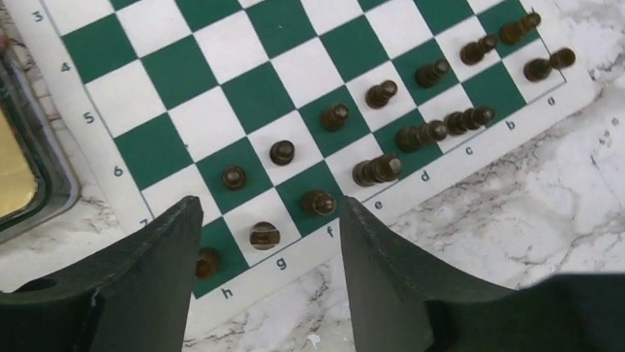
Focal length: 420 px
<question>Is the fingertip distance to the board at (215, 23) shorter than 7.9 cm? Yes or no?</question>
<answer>No.</answer>
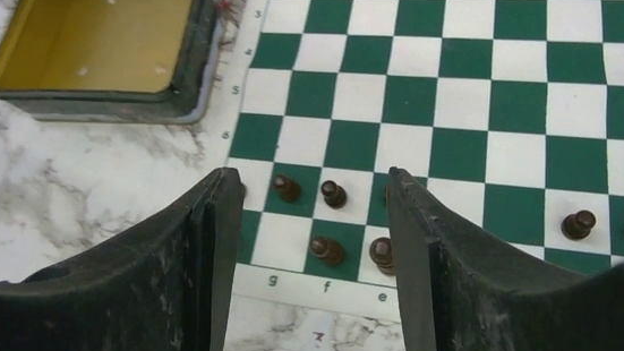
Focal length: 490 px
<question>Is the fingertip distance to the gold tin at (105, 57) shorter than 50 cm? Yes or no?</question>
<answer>Yes.</answer>
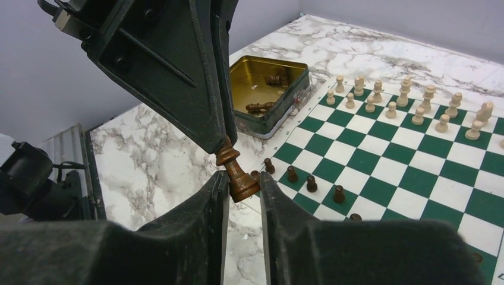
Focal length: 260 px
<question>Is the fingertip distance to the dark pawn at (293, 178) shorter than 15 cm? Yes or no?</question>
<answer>No.</answer>
